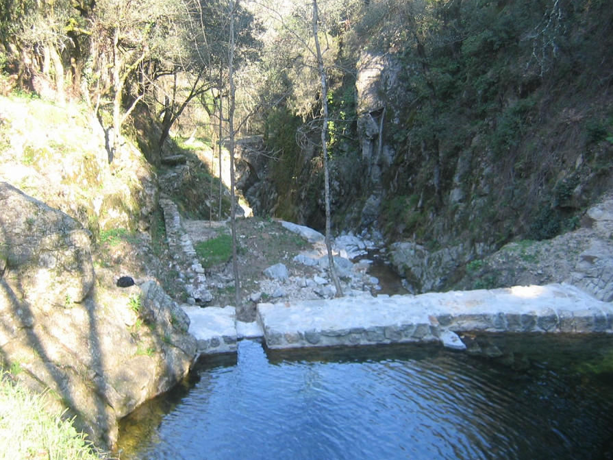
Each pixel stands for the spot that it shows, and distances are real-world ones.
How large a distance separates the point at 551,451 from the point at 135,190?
1491 centimetres

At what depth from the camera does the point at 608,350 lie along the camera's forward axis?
9915mm

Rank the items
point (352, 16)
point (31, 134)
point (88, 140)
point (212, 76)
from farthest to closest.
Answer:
point (352, 16), point (212, 76), point (88, 140), point (31, 134)

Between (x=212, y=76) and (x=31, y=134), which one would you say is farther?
(x=212, y=76)

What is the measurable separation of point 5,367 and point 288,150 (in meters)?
26.8

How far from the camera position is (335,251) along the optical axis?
21.3 metres

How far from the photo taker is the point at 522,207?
1518 cm

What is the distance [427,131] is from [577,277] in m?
10.5

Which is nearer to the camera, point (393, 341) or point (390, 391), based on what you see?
point (390, 391)

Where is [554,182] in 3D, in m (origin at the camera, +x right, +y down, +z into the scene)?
(7.17, -1.37, 14.51)

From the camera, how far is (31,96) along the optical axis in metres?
15.6

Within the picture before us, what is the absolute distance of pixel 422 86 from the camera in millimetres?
21942

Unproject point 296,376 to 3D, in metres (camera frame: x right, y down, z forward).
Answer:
(-0.20, 2.72, 9.19)

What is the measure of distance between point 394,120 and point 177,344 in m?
17.6

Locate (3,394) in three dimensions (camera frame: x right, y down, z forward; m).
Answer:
(-3.27, 1.77, 5.22)

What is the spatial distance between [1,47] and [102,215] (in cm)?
701

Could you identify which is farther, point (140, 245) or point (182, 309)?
point (140, 245)

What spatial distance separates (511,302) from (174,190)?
17.8 metres

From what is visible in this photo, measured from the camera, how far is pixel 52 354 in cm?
725

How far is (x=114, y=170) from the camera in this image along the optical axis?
17176 millimetres

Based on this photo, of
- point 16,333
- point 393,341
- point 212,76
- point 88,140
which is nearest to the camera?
point 16,333

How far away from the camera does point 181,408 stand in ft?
26.8

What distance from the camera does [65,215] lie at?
8.41m
